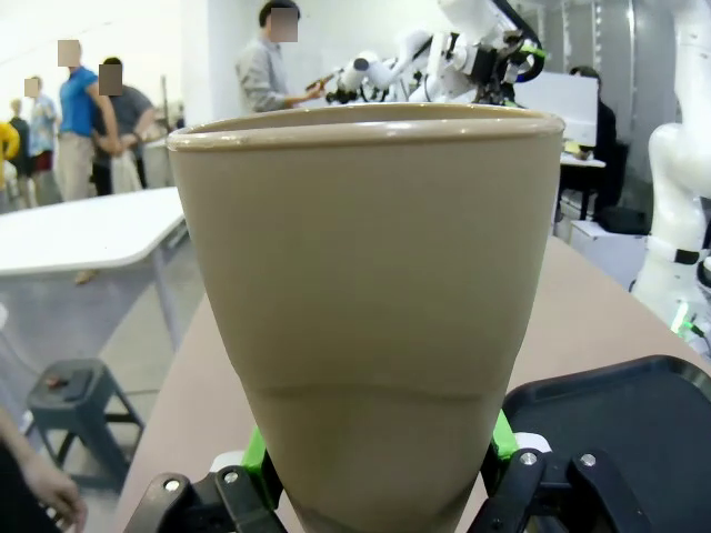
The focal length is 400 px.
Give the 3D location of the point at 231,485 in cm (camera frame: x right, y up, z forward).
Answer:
(-3.1, -5.4, 9.0)

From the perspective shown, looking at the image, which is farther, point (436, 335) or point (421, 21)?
point (421, 21)

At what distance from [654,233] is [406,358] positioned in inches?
28.96

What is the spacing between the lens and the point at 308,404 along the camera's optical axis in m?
0.078

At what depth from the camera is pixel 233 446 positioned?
0.289 meters

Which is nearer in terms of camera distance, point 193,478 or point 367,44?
point 193,478

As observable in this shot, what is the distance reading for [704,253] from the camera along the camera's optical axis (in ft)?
1.767

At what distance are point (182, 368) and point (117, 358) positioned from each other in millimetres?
1767

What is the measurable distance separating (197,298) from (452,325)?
241.5cm

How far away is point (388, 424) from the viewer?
0.078 meters

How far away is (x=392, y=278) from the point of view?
0.062 metres

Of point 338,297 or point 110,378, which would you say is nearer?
point 338,297

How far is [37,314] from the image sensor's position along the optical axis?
2111 millimetres

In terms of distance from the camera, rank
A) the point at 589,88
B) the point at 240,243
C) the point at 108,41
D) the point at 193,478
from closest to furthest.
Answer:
the point at 240,243
the point at 193,478
the point at 589,88
the point at 108,41

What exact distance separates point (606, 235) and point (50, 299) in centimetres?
350.7

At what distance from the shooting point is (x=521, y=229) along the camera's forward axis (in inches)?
2.52

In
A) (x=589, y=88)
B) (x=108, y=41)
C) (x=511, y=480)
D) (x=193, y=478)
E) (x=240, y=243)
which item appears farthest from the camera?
(x=108, y=41)

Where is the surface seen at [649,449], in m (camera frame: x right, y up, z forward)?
(0.243, -0.146, 0.249)

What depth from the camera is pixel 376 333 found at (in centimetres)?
6.7

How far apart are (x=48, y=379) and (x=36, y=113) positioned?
354.2 cm

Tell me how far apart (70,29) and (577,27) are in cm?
567.1

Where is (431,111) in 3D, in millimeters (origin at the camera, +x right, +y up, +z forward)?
(23, 48, 113)

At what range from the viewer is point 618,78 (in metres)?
2.907
